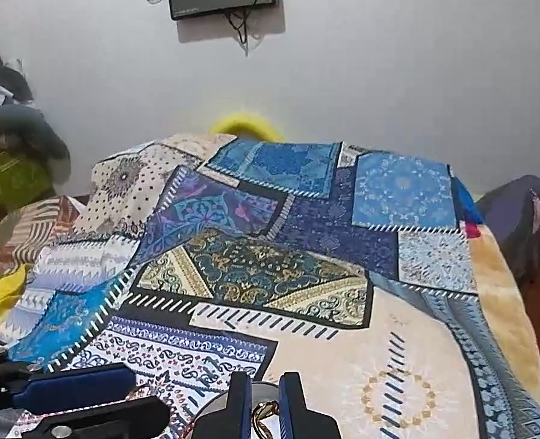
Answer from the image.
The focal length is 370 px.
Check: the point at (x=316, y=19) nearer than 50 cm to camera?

no

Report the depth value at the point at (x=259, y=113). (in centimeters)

around 142.6 cm

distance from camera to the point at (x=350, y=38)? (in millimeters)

around 1225 mm

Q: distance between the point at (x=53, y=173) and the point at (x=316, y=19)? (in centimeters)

around 144.4 cm

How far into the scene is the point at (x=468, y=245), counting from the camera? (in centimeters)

around 55.2 cm

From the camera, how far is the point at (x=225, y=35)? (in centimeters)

around 129.8 cm

